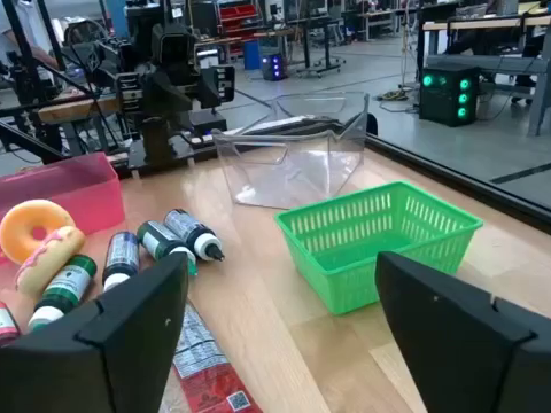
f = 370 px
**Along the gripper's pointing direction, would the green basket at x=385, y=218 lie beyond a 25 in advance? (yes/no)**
no

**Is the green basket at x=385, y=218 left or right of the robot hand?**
Right, I think.

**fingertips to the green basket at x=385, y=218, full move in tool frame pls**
Move 5.3 in right, 4.1 in down and 11.0 in forward.

